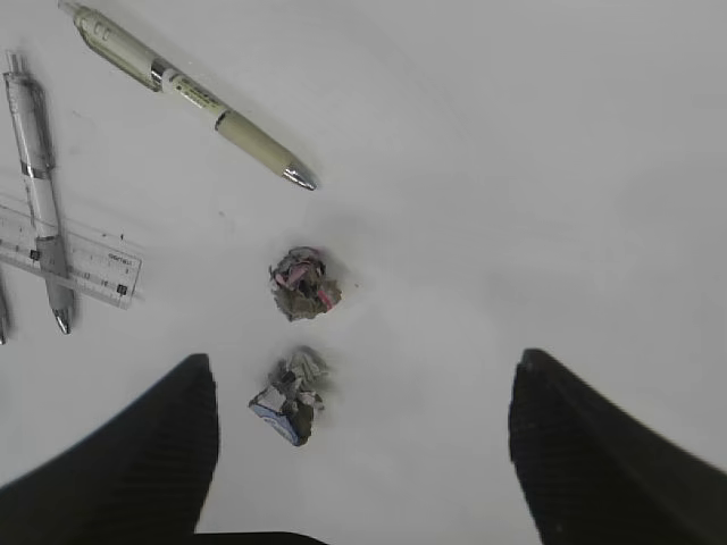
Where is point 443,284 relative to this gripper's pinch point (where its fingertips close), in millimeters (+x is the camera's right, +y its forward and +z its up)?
(41, 160, 9)

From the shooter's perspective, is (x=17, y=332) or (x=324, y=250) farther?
(x=17, y=332)

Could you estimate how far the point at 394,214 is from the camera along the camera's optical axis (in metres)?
0.276

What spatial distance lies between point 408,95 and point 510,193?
6.7 cm

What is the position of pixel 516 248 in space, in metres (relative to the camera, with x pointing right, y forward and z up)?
(0.073, 0.272, 0.002)

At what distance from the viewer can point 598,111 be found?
252mm

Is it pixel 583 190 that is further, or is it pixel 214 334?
pixel 214 334

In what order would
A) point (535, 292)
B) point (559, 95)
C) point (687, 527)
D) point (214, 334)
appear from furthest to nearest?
point (214, 334), point (535, 292), point (559, 95), point (687, 527)

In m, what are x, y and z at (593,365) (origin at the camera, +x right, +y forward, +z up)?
(0.114, 0.281, -0.057)

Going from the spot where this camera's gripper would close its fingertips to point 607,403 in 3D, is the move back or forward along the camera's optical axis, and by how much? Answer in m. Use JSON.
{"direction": "back", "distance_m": 0.026}

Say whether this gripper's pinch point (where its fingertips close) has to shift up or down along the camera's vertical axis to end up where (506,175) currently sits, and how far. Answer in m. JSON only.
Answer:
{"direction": "up", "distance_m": 0.062}

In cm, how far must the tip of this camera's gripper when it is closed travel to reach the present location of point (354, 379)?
18.5

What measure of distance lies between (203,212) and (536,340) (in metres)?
0.182

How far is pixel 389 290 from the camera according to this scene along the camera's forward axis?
286 mm

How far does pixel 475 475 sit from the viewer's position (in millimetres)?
305

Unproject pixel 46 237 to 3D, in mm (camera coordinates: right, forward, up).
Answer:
(-167, 294, 7)

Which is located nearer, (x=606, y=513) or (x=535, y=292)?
(x=606, y=513)

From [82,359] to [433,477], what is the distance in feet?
0.686

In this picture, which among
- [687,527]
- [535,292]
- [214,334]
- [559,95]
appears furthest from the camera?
[214,334]

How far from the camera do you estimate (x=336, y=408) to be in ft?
1.006

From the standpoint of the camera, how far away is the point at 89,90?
0.282 meters

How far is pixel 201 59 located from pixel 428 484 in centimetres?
25.3

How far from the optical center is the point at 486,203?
0.269m

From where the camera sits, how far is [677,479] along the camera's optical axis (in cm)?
7.2

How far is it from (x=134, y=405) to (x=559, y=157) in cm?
22.0

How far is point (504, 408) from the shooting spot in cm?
29.3

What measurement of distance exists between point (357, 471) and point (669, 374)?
0.171m
